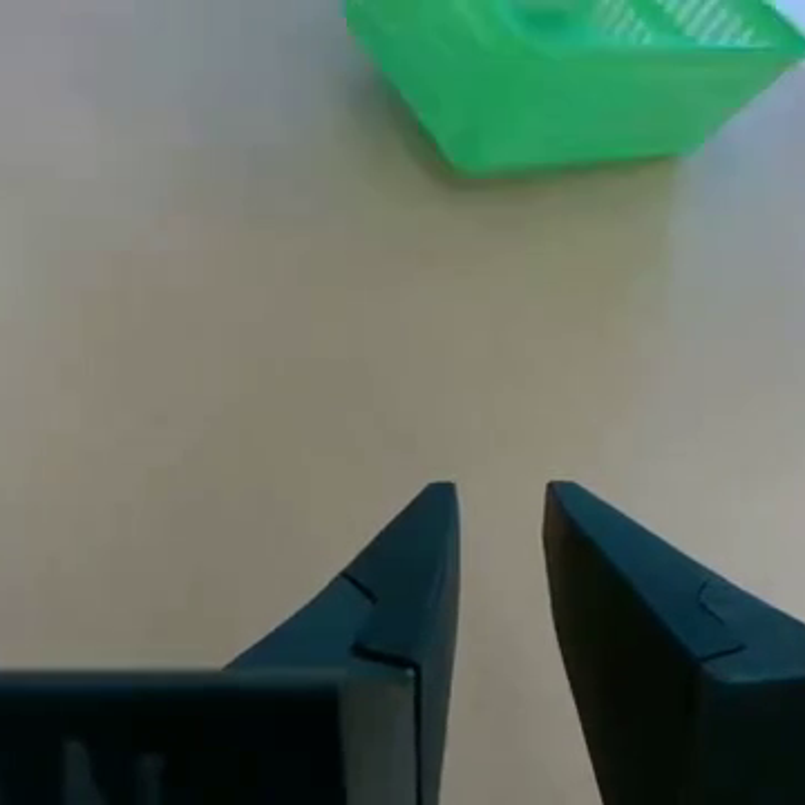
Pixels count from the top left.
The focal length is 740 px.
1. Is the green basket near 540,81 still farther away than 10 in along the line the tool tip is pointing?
No.
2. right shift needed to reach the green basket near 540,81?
Yes.
